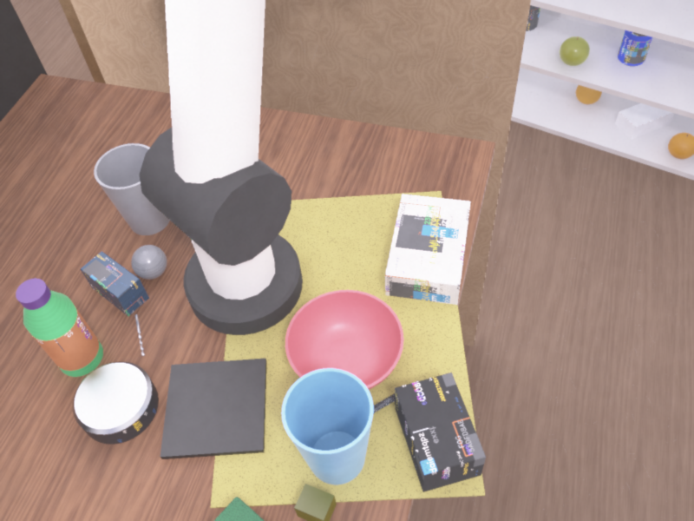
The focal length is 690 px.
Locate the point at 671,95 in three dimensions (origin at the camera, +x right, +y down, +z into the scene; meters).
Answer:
(0.897, -0.458, 1.910)

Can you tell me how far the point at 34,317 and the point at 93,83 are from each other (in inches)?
21.26

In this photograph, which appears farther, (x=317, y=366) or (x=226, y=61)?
(x=317, y=366)

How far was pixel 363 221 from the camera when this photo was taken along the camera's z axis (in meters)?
0.900

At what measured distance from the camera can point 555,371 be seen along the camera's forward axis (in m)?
1.675

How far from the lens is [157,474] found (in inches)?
28.17

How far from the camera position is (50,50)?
8.527ft

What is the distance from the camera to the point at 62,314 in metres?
0.719

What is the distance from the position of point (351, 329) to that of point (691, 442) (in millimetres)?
1125

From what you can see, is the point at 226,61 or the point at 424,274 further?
the point at 424,274

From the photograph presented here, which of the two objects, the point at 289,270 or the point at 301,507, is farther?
the point at 289,270

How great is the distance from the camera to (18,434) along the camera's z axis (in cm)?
75.2

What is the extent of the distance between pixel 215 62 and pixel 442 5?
54.2 centimetres

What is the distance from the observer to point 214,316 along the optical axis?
30.93 inches

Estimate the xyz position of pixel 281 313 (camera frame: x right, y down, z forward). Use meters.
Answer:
(-0.076, 0.062, 0.803)

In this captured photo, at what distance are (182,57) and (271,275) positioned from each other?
11.84 inches

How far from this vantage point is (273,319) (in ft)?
2.624
